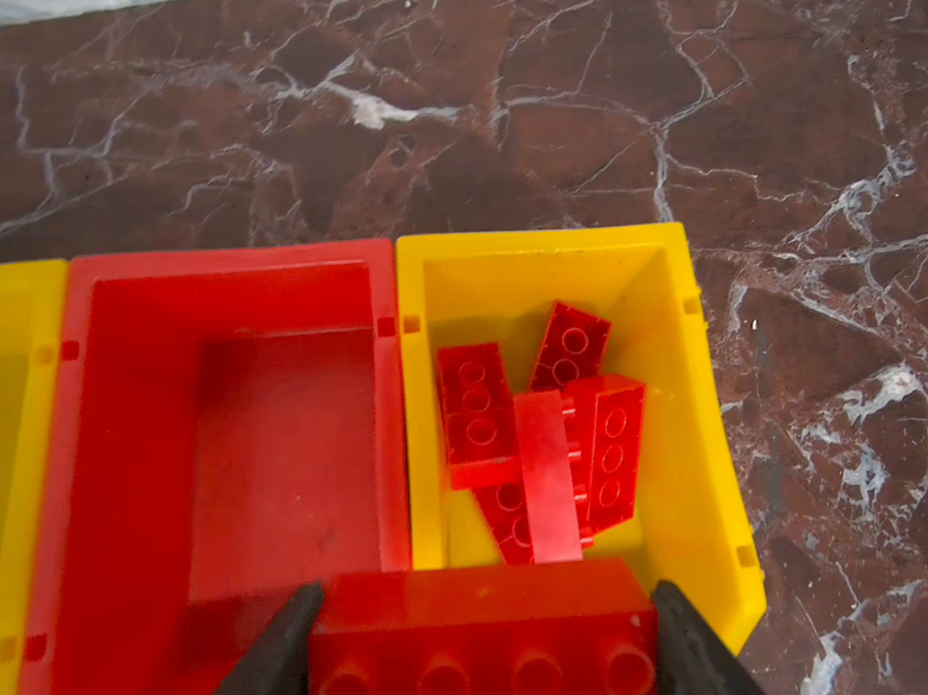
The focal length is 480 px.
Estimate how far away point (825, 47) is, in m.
0.327
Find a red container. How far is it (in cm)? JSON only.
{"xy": [229, 458], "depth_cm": 23.6}
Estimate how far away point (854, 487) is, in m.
0.257
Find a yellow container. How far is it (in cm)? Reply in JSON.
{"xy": [478, 284], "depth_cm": 21.4}
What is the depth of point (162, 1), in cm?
30.1
